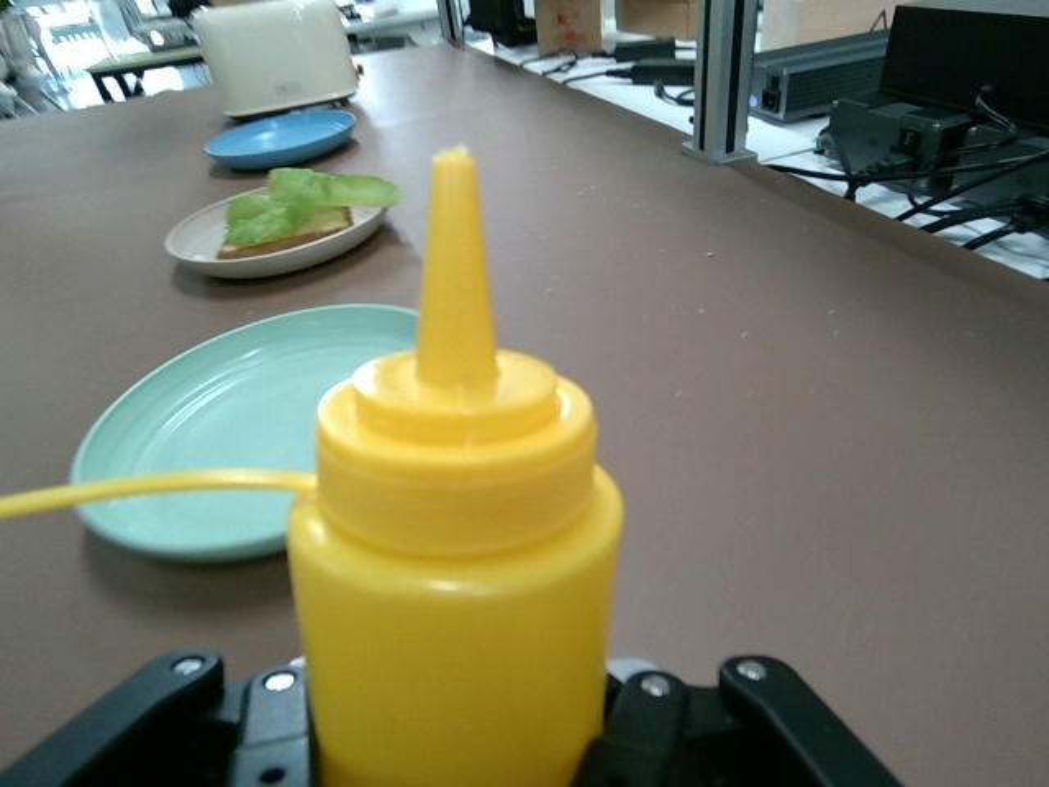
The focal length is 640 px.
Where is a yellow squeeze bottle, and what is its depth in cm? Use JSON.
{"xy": [453, 541], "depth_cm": 7.8}
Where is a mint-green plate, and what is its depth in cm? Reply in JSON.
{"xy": [231, 402], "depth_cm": 36.8}
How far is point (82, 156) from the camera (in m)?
0.988
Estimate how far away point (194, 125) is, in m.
1.089
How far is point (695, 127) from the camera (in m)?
0.645
